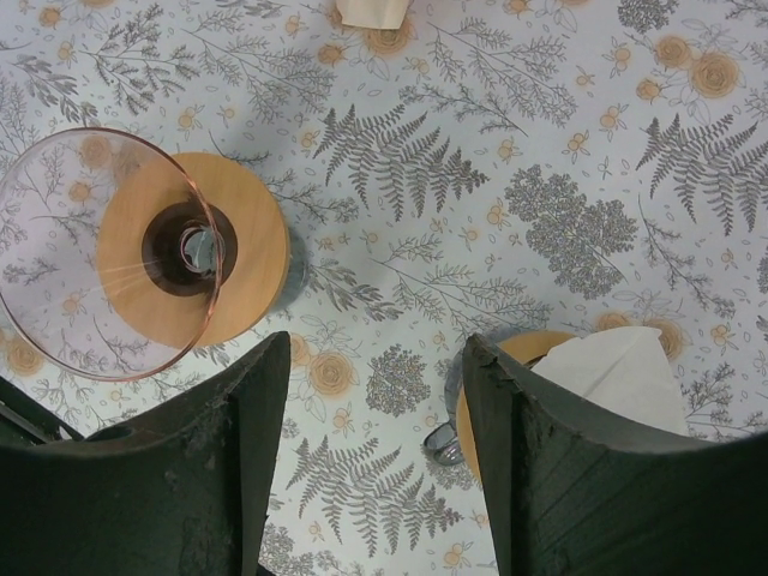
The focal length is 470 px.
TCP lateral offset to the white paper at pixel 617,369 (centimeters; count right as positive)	12.1
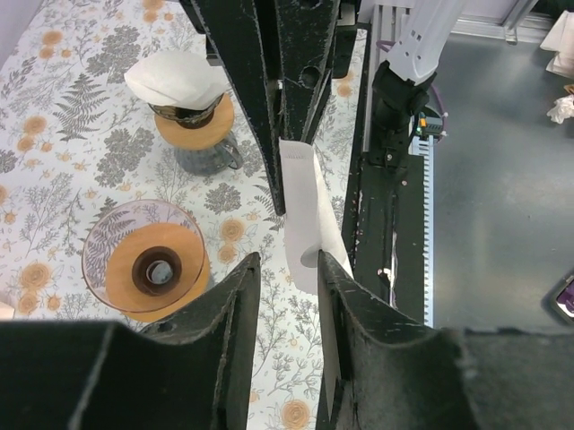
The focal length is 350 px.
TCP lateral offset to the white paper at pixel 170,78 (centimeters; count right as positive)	-15.9
